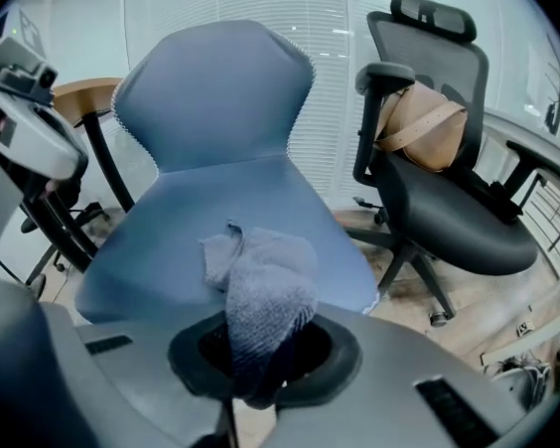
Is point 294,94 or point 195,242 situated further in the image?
point 294,94

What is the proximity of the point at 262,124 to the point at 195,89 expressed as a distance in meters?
0.18

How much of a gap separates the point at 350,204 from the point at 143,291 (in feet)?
3.08

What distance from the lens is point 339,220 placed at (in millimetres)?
839

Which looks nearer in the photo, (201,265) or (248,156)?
(201,265)

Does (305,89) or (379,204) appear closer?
(305,89)

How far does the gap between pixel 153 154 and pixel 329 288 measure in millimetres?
472

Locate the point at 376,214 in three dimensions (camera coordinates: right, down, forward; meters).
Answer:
(0.546, -0.052, 0.771)

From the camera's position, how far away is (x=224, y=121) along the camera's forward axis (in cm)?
29.2

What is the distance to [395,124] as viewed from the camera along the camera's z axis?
32.2cm

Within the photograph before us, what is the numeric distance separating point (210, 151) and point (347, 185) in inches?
27.23

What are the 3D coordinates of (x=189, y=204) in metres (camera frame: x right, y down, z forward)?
(-0.152, -0.033, 0.225)

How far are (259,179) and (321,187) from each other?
0.59m

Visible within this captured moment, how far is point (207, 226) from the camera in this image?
0.19 metres

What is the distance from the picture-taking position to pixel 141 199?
0.807 feet

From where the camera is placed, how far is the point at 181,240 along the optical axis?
0.17 metres

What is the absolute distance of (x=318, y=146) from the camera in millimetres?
642

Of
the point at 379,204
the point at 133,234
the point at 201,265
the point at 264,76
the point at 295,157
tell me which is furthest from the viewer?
the point at 379,204

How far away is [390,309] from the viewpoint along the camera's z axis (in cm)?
44.6

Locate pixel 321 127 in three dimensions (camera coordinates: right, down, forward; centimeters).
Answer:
(18.6, -42.3, 58.2)

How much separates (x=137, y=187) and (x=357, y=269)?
1.38m

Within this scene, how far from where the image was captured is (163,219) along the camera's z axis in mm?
198

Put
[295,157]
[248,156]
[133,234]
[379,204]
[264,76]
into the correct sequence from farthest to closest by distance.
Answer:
[379,204], [295,157], [248,156], [264,76], [133,234]
